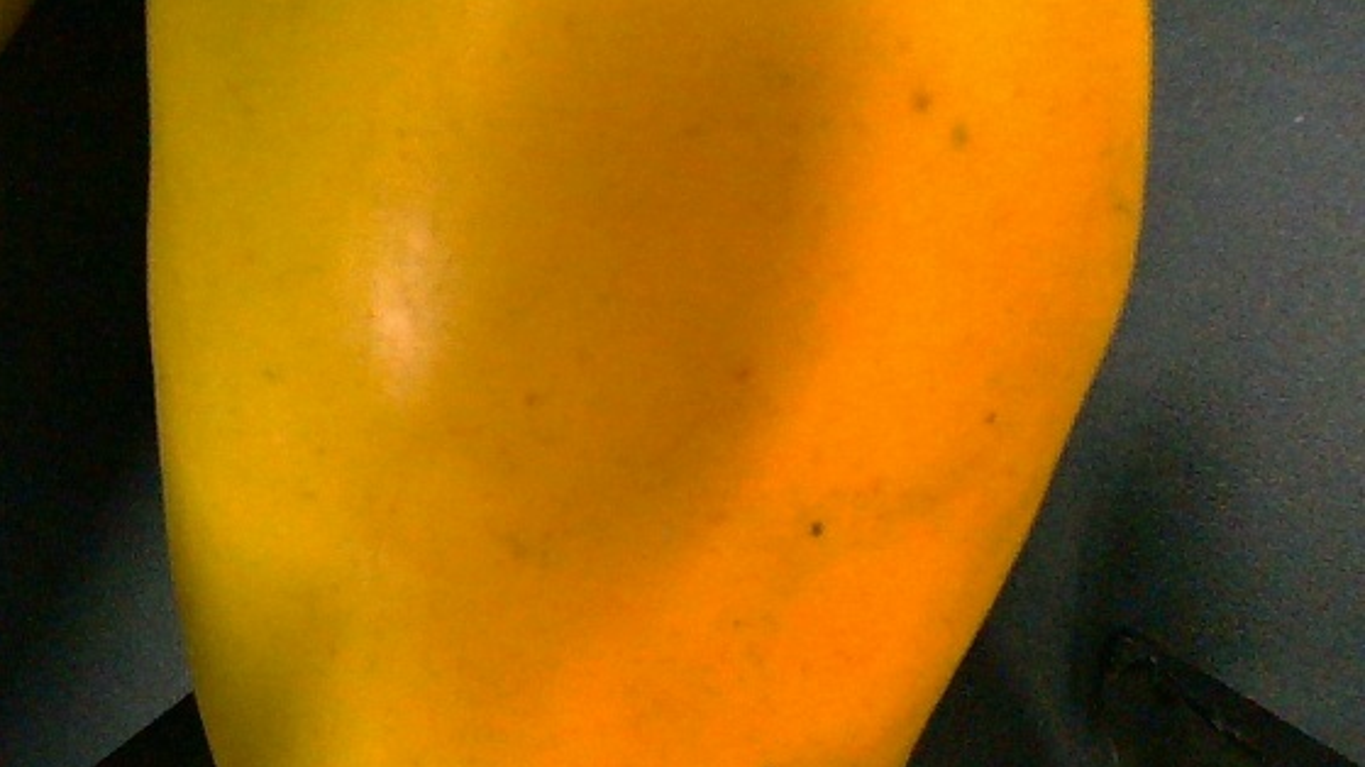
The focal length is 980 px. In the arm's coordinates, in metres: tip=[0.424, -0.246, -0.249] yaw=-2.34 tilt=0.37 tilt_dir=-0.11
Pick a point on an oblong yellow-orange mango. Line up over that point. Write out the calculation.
Oblong yellow-orange mango: at (633, 387)
Spot straight below the gripper: (661, 616)
Offset right in the picture ≈ 0.003 m
Offset up in the picture ≈ 0.034 m
Picture right, in the arm's axes = (cos(yaw), sin(yaw)) = (cos(-2.34), sin(-2.34)) = (-0.696, -0.718)
Picture up, in the arm's axes = (-sin(yaw), cos(yaw)) = (0.718, -0.696)
Move = offset right · picture right + offset up · picture up = 0.003 · (-0.696, -0.718) + 0.034 · (0.718, -0.696) = (0.022, -0.026) m
New position = tip + move = (0.424, -0.246) + (0.022, -0.026) = (0.446, -0.272) m
Distance to move = √(0.022² + (-0.026)²) = 0.034 m
Lined up to begin with (within 0.02 m)? 0.034 ≥ 0.02, so no
